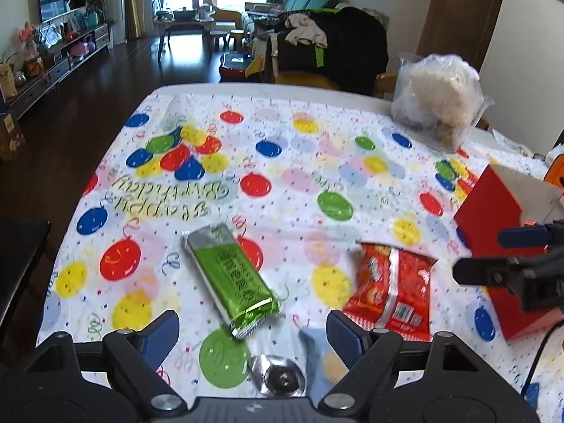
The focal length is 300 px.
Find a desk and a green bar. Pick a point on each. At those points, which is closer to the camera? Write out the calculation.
Desk: at (296, 100), depth ≈ 54.6 cm
Green bar: at (231, 280), depth ≈ 26.0 cm
Compare the depths: 26.0 < 54.6
Answer: green bar
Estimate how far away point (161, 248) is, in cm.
29.6
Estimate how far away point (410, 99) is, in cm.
47.8
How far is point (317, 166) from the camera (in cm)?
40.7
